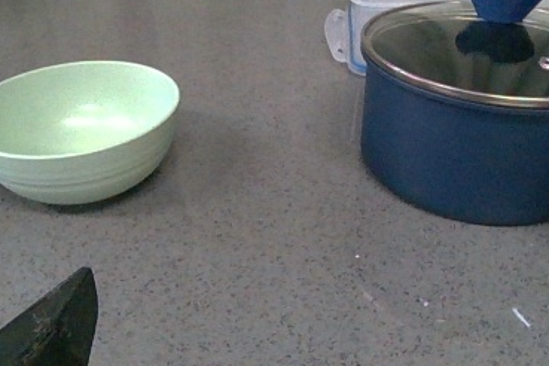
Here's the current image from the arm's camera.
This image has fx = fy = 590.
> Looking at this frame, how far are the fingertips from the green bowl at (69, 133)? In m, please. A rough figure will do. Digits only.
0.38
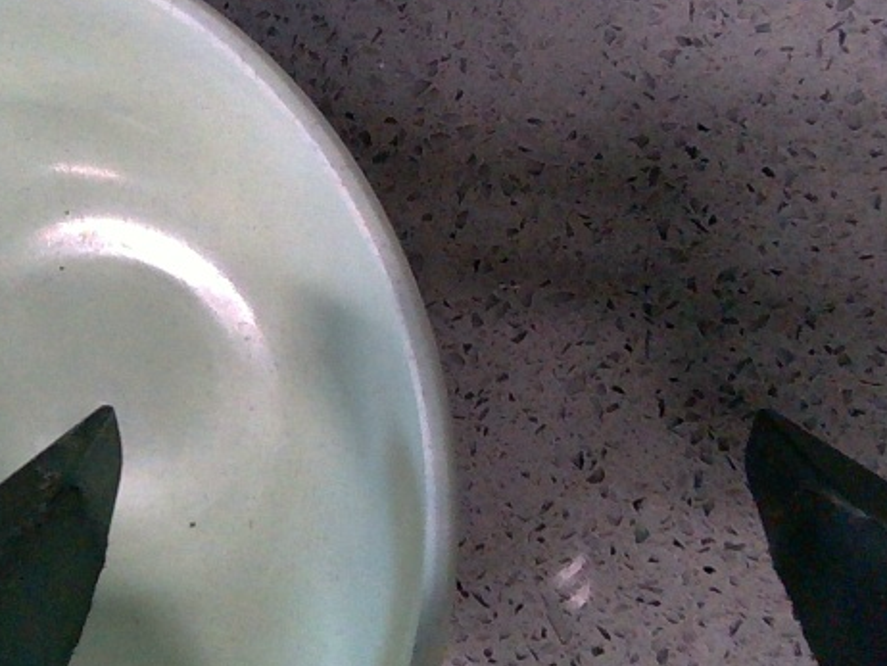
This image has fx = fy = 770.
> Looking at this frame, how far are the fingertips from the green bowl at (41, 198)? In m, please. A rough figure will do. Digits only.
0.08
